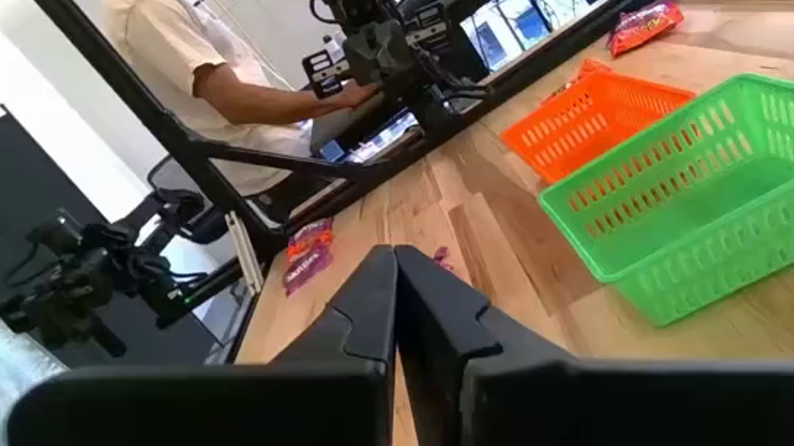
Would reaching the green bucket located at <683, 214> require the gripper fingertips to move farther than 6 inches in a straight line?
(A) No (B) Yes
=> B
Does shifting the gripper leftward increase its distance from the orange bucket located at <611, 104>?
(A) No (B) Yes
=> B
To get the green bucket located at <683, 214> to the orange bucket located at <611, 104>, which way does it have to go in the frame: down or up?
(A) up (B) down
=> A
